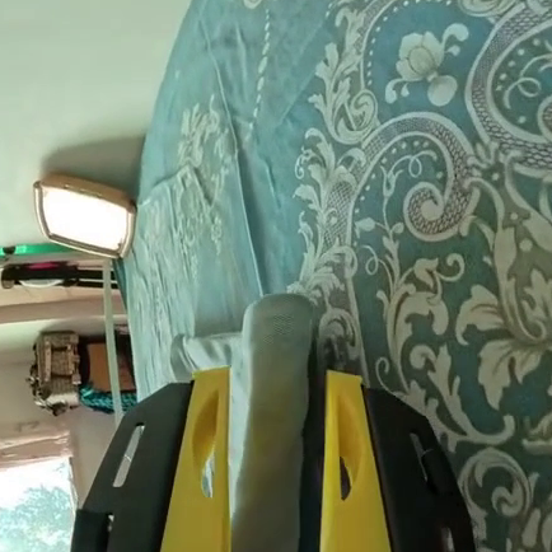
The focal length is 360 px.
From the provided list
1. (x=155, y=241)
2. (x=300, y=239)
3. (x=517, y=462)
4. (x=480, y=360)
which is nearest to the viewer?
(x=517, y=462)

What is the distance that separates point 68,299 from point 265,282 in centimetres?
283.3

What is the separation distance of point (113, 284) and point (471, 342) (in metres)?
1.88

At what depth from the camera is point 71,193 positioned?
1268mm

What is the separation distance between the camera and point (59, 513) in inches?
116.62

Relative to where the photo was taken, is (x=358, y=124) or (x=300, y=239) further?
(x=300, y=239)

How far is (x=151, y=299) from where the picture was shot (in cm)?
109.7

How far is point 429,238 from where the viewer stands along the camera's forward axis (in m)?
0.20

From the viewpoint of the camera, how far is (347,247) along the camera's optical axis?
273 mm

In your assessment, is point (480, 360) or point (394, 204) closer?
point (480, 360)

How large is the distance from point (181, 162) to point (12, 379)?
3836mm

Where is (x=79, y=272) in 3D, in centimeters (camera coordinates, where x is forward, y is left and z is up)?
(182.2, 107.2, 7.0)

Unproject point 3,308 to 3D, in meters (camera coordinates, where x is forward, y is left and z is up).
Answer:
(2.453, 2.230, -0.111)

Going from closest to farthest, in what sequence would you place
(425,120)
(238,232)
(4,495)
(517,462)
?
(517,462), (425,120), (238,232), (4,495)

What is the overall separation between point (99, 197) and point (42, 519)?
387.1 centimetres

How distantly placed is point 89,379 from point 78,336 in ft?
1.36

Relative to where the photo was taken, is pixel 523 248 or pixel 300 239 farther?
pixel 300 239

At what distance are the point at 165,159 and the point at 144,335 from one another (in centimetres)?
64.1

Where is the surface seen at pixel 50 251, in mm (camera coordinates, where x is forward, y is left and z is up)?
(1700, 1175, 197)

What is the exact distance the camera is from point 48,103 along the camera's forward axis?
93.3cm

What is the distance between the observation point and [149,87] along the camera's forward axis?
100.0 centimetres

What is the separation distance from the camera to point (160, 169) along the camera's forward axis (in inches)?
37.52

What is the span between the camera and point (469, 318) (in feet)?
0.56
